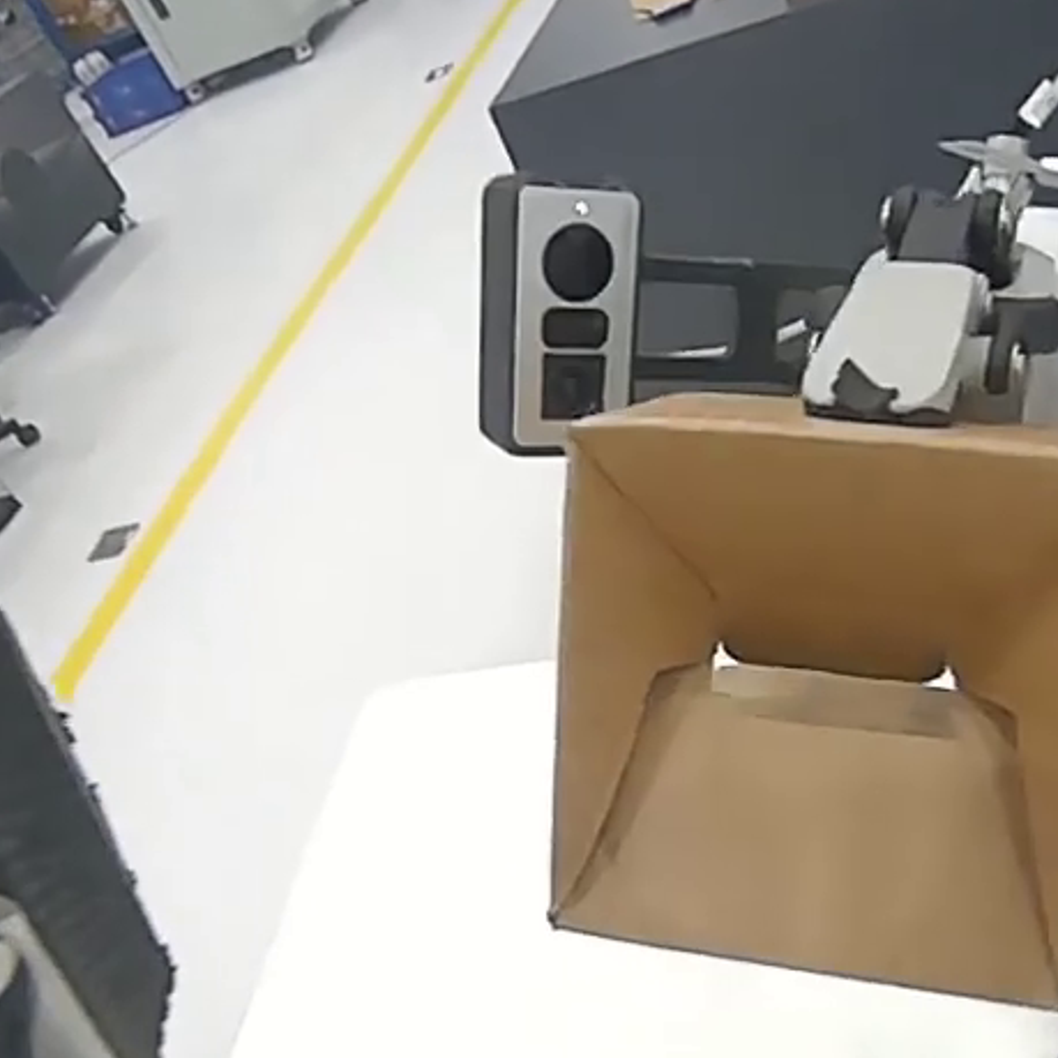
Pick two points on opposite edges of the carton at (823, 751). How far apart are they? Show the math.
Physical size: about 8.1 cm
Edge pixels: (788, 967), (877, 424)
Size in pixels = sqrt((877 - 788)^2 + (967 - 424)^2) = 550 px
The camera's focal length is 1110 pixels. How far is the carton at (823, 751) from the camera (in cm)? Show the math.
Depth = focal length * physical size / size in pixels = 1110 * 8.1 / 550 = 16.3 cm
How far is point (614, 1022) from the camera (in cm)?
61.5
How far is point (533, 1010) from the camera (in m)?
0.638
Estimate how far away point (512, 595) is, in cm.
196.5
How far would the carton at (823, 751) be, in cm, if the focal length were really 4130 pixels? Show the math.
Depth = focal length * physical size / size in pixels = 4130 * 8.1 / 550 = 60.8 cm
